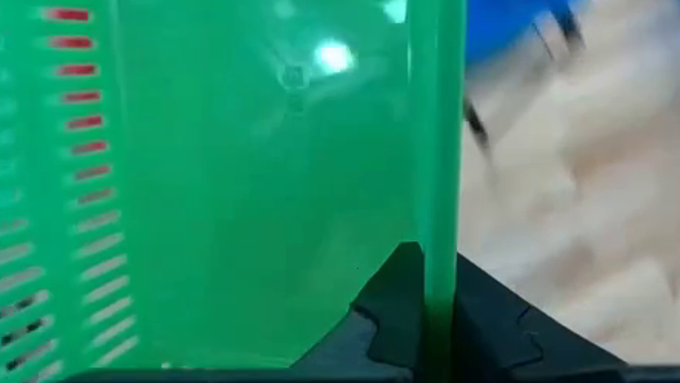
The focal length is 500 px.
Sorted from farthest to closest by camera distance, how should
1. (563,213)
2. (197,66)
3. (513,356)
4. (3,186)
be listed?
(563,213) → (197,66) → (3,186) → (513,356)

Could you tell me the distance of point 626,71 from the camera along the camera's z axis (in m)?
0.459

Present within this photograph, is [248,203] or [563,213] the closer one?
[248,203]

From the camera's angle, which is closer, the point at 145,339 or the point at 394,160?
the point at 394,160

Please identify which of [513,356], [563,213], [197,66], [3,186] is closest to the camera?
[513,356]

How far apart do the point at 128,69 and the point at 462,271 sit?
15.8 cm

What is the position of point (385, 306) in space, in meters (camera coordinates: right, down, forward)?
(0.007, 0.017, 0.073)

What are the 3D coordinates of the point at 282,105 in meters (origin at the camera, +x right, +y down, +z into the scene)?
(-0.020, -0.031, 0.181)

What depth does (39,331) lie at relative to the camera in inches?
6.67

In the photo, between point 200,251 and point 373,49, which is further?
point 200,251

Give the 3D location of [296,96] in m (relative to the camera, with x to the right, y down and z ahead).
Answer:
(-0.015, -0.034, 0.180)

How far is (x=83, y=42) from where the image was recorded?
184mm

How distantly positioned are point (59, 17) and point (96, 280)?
9.2 cm

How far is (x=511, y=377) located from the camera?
0.186ft

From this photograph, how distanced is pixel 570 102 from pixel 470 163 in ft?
0.392

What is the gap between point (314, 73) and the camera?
0.177m

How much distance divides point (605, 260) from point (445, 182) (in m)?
0.402

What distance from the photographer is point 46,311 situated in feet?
0.563

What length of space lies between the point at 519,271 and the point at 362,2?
1.008 ft

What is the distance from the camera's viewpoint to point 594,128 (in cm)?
44.2

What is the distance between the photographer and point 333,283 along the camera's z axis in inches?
7.36

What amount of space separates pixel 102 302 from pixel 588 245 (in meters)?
0.377

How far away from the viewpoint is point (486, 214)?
1.370 ft
